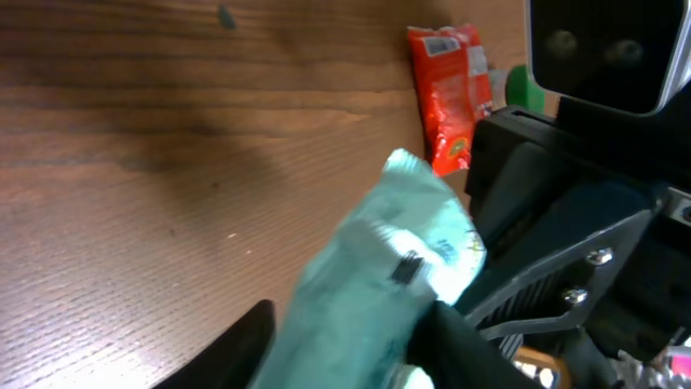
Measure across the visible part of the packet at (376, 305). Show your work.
Actual size ≈ 3.0 cm
Edge pixels: (314, 258), (412, 332)
Size in the image = √((412 - 314)² + (332 - 258)²) = 123 px
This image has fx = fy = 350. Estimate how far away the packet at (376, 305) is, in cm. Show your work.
Distance from the camera = focal length × actual size / size in the image = 350 × 3.0 / 123 = 8.5 cm
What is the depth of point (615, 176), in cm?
11.4
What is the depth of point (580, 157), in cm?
12.4
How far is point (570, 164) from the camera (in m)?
0.12
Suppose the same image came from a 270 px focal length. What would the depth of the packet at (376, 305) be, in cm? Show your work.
Distance from the camera = focal length × actual size / size in the image = 270 × 3.0 / 123 = 6.6 cm
